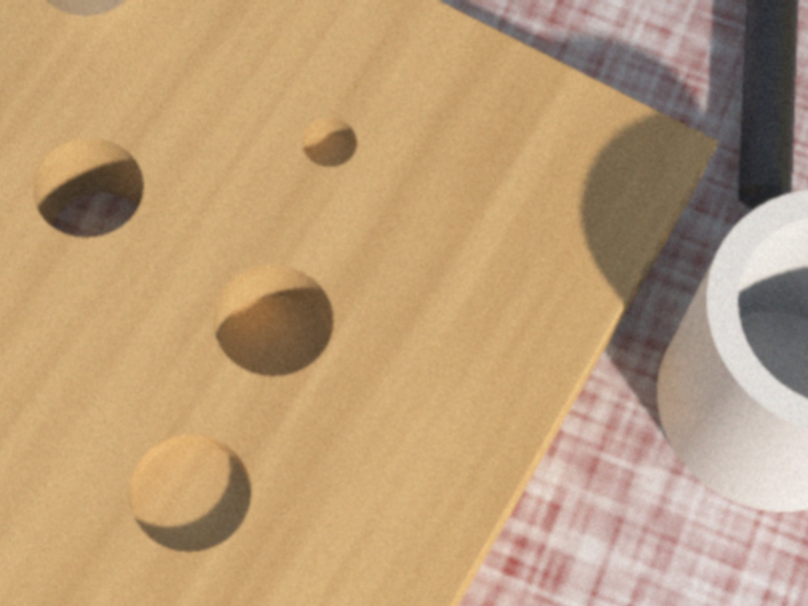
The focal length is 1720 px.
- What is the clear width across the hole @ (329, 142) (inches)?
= 0.4
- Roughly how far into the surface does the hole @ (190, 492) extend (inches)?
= 0.2
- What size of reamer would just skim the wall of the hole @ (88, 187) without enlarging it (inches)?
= 0.8
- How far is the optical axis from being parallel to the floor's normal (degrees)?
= 23
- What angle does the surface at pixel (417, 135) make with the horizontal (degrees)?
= 0
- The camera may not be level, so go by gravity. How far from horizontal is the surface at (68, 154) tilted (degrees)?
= 90
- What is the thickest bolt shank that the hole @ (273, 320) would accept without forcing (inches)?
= 0.8
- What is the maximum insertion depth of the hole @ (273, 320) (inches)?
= 0.5
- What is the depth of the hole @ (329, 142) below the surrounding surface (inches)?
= 0.2
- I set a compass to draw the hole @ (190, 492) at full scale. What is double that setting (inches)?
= 0.8
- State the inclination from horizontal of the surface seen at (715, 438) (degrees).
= 89
